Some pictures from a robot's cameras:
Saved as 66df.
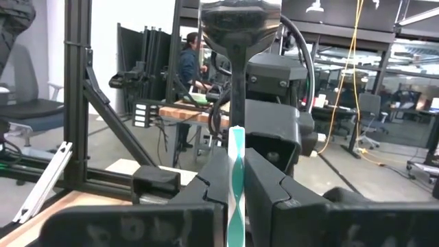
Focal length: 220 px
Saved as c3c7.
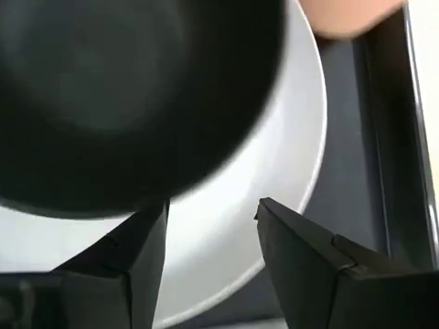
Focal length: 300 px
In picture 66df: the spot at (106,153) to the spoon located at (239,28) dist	2612 mm.
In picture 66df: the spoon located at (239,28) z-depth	104 mm.
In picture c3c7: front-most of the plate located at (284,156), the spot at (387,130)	The plate located at (284,156).
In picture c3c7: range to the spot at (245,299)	176 mm.
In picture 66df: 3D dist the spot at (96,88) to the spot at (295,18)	4627 mm.
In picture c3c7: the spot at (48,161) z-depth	138 mm.
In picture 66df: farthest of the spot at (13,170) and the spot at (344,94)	The spot at (344,94).
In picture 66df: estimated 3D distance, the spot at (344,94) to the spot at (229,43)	4557 mm.
